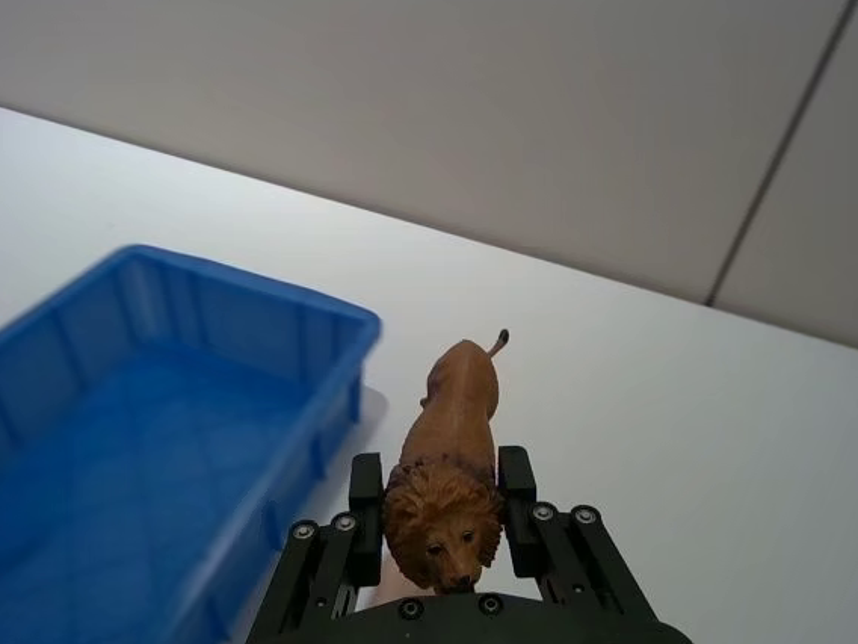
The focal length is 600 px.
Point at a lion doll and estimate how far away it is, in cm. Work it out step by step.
Pixel: (453, 411)
Endpoints: (397, 462), (494, 465)
Size in the image = sqrt((494 - 397)**2 + (465 - 462)**2) = 97 px
Actual size ~ 2.6 cm
Distance from the camera = focal length * actual size / size in the image = 600 * 2.6 / 97 = 16.1 cm
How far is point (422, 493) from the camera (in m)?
0.150
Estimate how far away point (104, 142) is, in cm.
65.8
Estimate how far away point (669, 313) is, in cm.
49.9
